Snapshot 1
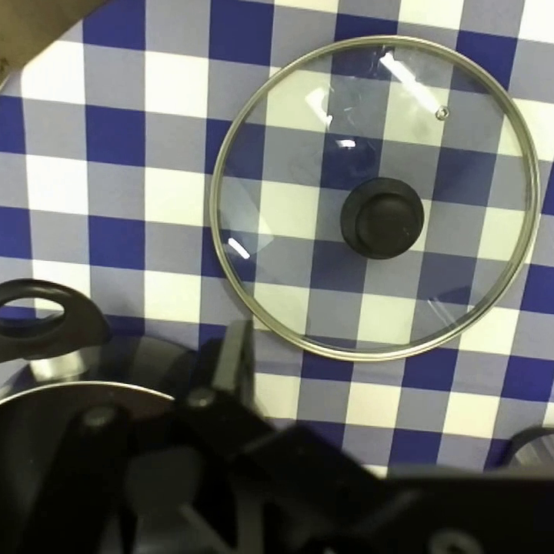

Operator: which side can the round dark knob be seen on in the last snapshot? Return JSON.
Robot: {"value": "right"}
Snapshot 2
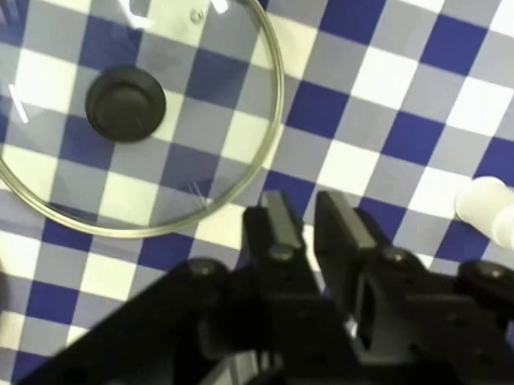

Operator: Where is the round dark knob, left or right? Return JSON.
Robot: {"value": "left"}
